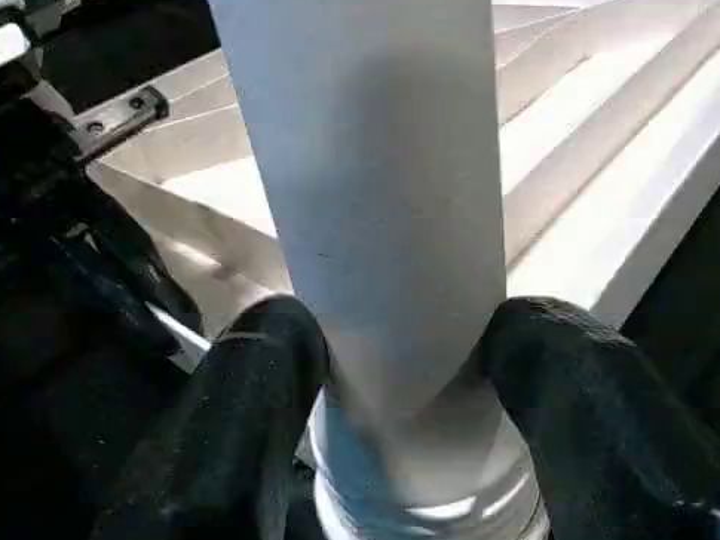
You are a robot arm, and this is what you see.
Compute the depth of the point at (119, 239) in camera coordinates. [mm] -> 186mm
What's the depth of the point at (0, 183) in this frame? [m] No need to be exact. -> 0.18m
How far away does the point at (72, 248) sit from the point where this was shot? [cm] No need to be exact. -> 18cm
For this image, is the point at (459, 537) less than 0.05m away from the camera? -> no
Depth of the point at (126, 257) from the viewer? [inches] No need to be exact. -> 7in
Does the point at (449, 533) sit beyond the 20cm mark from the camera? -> no
